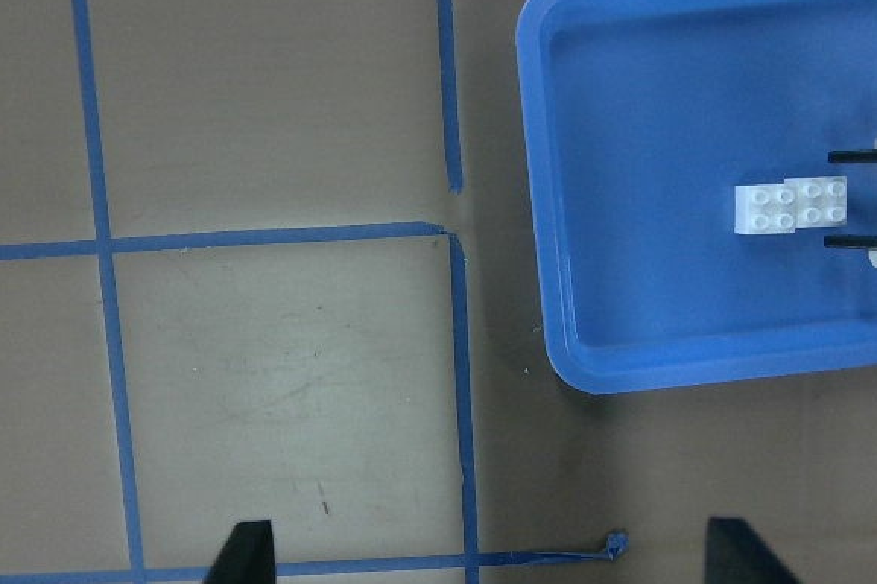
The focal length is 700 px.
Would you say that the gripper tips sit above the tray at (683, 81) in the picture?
no
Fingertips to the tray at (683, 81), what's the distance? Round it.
39 cm
